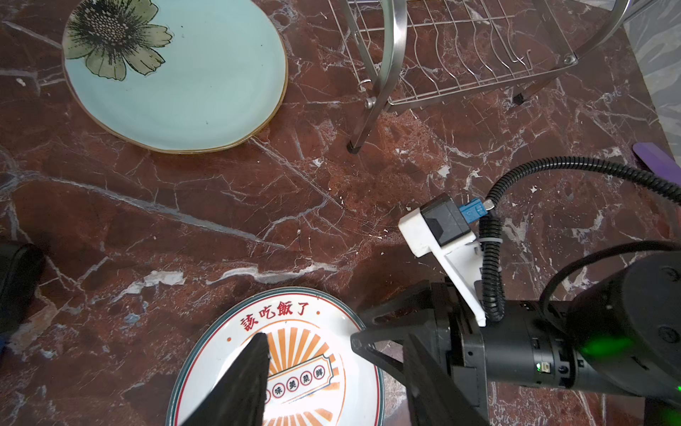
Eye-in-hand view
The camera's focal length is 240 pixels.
I need to move sideways to line up with the flower at x=110, y=34, and the move is 0.23 m to the left.
The rack at x=438, y=50 lies to the gripper's right.
In the pointing direction, the distance still to close between the jaws and the celadon plate at x=176, y=70 is 0.23 m.
The gripper's vertical error to the flower at x=110, y=34, expressed in its own frame, is 0.13 m up.
